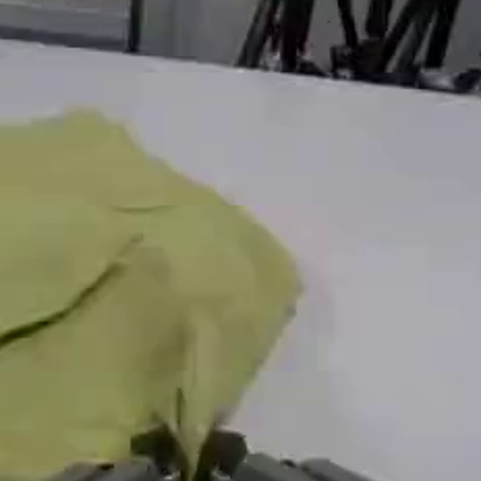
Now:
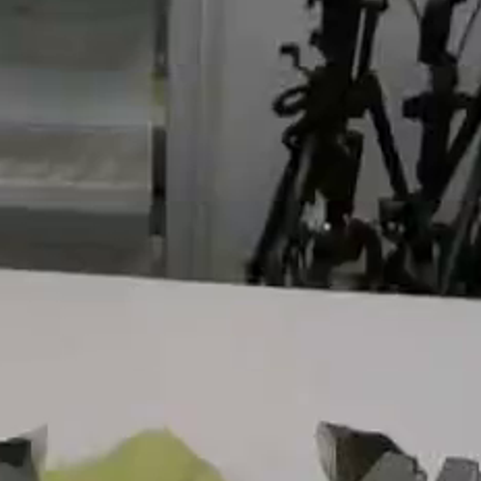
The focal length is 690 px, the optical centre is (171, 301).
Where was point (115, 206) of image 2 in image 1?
[97, 31]
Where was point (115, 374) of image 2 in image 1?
[83, 97]
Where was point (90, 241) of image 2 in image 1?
hidden
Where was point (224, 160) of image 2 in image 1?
[203, 12]
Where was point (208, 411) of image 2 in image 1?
[143, 117]
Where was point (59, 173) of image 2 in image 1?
[49, 0]
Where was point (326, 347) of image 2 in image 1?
[235, 97]
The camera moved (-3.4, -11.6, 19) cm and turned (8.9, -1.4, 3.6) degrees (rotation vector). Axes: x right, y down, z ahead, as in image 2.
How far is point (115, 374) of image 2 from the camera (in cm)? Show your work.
In image 1: (83, 97)
Lens distortion: small
Corrected for the turn = (83, 97) rotated by (-8.9, 1.4, -3.6) degrees = (94, 215)
Disparity in y = 215 − 374 = -159 px
Pixels from centre = 215 − 301 = -86 px
Depth = (focal length × move down − pixels from centre × move ahead) ÷ disparity = (690 × (-11.6) − (-86) × 19) ÷ (-159) = (-8004 − (-1634)) ÷ (-159) = -6370 ÷ (-159) = 40.1 cm
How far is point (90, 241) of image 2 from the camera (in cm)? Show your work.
In image 1: hidden, so can't triangulate
Depth ≈ 135.4 cm
